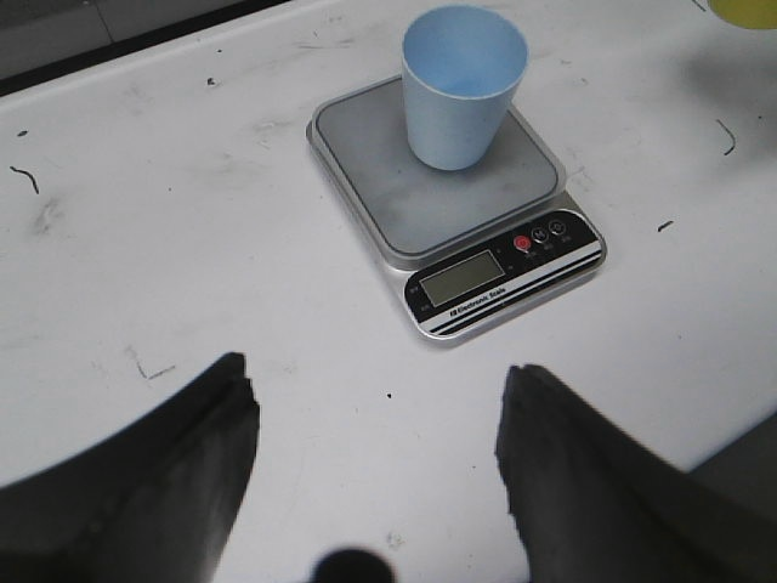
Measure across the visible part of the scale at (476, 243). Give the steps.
True size ≈ 14.5 cm
Edge pixels: (368, 240), (542, 142)
Apparent size = √((542 − 368)² + (240 − 142)²) = 200 px
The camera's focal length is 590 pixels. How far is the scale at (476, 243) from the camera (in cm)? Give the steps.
Depth = focal length × true size ÷ apparent size = 590 × 14.5 ÷ 200 = 42.8 cm
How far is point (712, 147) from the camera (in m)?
0.479
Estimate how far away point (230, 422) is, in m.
0.101
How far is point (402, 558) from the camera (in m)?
0.331
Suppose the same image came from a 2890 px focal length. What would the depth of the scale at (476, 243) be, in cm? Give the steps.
Depth = focal length × true size ÷ apparent size = 2890 × 14.5 ÷ 200 = 209.5 cm
